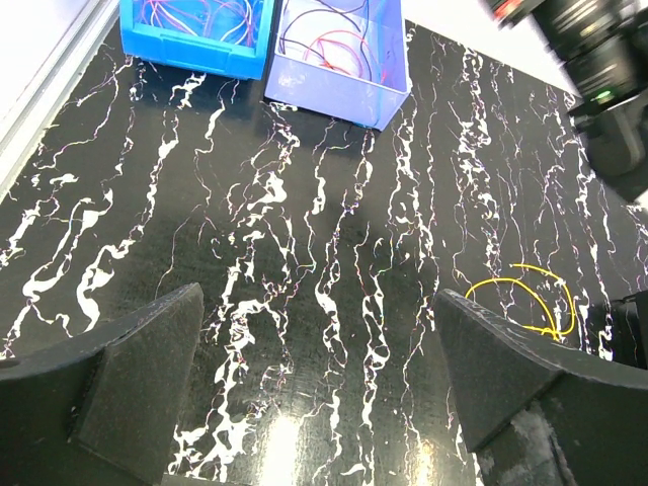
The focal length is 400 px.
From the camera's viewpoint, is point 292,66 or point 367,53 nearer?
point 292,66

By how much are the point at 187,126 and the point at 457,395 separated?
42.6 cm

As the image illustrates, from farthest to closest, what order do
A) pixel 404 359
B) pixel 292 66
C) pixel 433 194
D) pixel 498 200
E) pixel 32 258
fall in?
pixel 498 200 > pixel 433 194 > pixel 292 66 > pixel 404 359 > pixel 32 258

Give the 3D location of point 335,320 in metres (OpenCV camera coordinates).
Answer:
(0.011, 0.077, 0.412)

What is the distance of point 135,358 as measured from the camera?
9.1 cm

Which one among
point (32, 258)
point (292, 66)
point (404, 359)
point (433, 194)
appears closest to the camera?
point (32, 258)

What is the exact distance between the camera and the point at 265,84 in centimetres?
50.8

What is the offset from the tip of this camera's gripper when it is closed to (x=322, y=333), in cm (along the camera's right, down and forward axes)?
(-0.1, 6.9, 25.3)

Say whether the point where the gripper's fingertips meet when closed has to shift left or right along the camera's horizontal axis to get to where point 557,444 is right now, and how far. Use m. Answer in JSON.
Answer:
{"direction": "right", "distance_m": 0.043}

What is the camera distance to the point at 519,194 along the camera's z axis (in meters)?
0.580

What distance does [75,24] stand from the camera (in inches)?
17.92

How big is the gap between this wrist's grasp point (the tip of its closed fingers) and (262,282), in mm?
262

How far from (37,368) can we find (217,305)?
32.1cm

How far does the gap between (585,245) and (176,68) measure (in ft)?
2.026

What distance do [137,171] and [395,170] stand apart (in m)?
0.310

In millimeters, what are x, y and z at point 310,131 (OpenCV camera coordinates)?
(-19, -147, 501)

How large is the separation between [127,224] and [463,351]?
363 millimetres

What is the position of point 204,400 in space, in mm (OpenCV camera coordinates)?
(-106, 135, 344)

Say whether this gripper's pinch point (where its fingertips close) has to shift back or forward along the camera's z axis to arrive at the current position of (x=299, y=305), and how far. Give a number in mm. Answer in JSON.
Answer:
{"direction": "forward", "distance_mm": 256}

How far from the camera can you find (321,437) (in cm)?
36.2

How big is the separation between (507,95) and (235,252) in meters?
0.552

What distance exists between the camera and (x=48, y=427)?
2.44 inches

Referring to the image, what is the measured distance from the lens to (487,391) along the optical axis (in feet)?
0.305

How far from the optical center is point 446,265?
48.5cm

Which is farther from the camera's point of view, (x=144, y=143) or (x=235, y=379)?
(x=144, y=143)

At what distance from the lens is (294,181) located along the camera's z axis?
1.520 feet

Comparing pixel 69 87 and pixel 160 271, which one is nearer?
pixel 160 271
